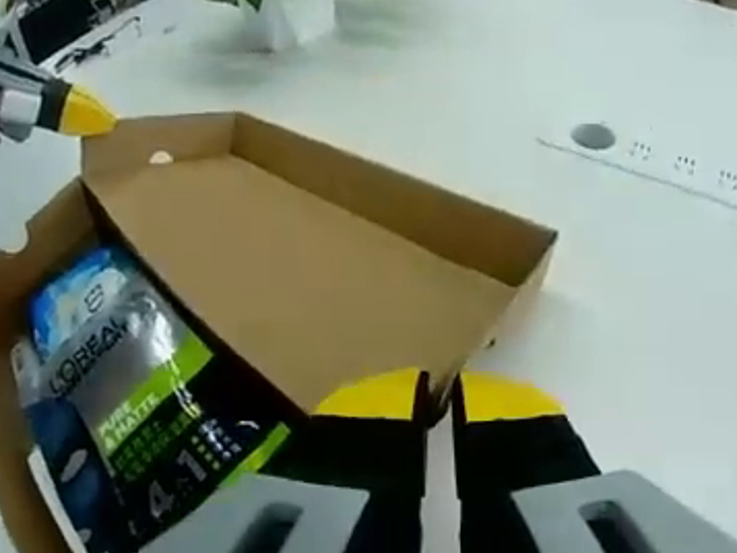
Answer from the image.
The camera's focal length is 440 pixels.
(1) Taking depth into account, what's the distance between the green pack located at [149, 386] and the power socket strip located at [684, 174]?
Solution: Estimated: 0.389 m.
(2) Which is nearest the camera out of the power socket strip located at [684, 174] and the green pack located at [149, 386]?
Solution: The green pack is closest.
(3) please estimate depth for the surface at [482, 300]
Solution: Roughly 0.228 m.
(4) Depth estimate for the surface at [83, 341], please.
Solution: Depth: 0.205 m.
